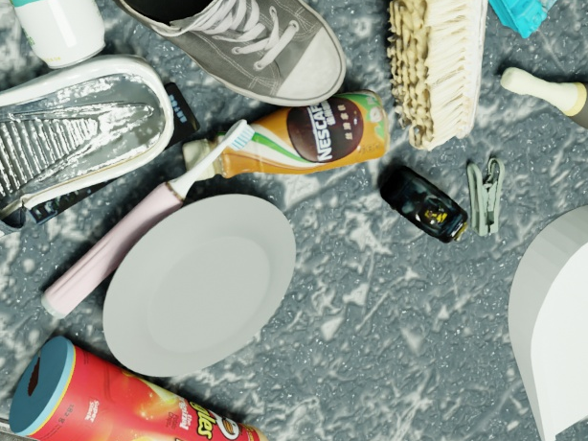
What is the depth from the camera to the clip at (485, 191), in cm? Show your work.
Edges: (489, 156), (495, 232)
True span parallel to the image plane: about 7.2 cm
Span in the image = sqrt((495 - 489)^2 + (232 - 156)^2) = 76 px
Focal length: about 880 px
Distance = focal length * true span / span in the image = 880 * 7.2 / 76 = 83.4 cm
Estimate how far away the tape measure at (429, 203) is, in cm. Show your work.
Edges: (384, 174), (463, 233)
True span parallel to the image plane: about 8.7 cm
Span in the image = sqrt((463 - 384)^2 + (233 - 174)^2) = 99 px
Distance = focal length * true span / span in the image = 880 * 8.7 / 99 = 77.3 cm
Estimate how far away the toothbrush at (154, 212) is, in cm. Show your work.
Edges: (46, 312), (245, 121)
True span parallel to the image plane: about 21.7 cm
Span in the image = sqrt((245 - 46)^2 + (312 - 121)^2) = 276 px
Distance = focal length * true span / span in the image = 880 * 21.7 / 276 = 69.2 cm
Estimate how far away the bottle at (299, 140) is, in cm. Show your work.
Edges: (186, 167), (388, 118)
True span parallel to the image plane: about 17.0 cm
Span in the image = sqrt((388 - 186)^2 + (167 - 118)^2) = 208 px
Distance = focal length * true span / span in the image = 880 * 17.0 / 208 = 71.9 cm
